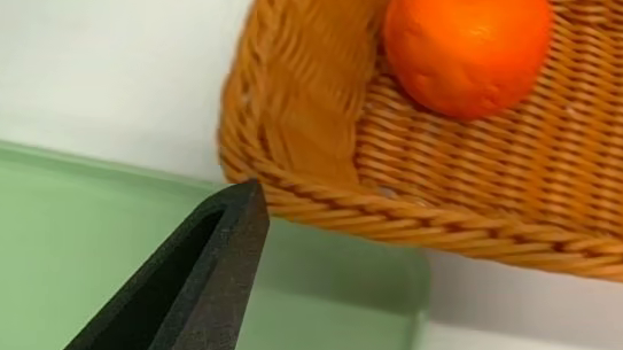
How much further away from here is the spot at column 166, row 118 than the spot at column 613, row 189? Use a full sentence.
Answer:
The depth gap between the spot at column 613, row 189 and the farther spot at column 166, row 118 is 2.2 inches.
